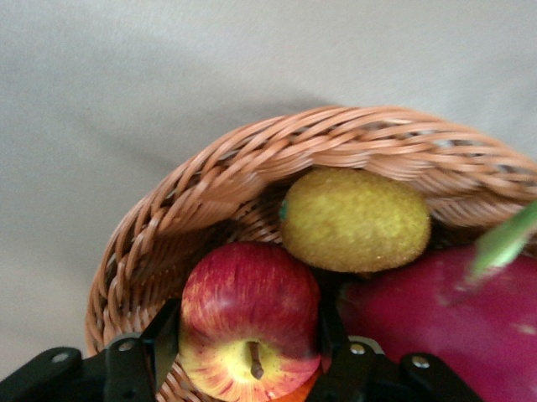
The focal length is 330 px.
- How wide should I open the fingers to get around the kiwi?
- approx. 1.7 inches
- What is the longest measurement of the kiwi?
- approx. 2.5 inches
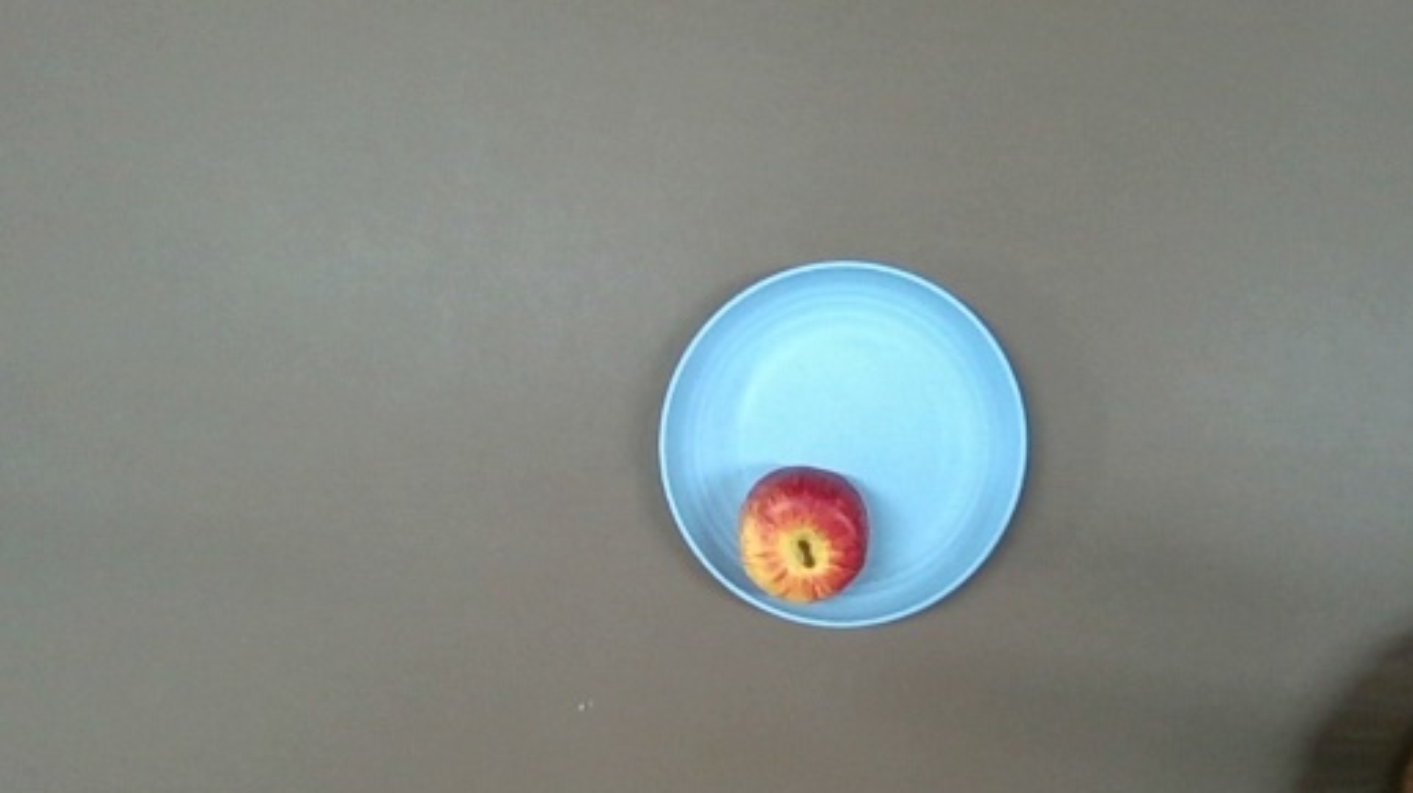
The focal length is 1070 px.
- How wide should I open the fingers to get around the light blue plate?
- approx. 7.8 inches
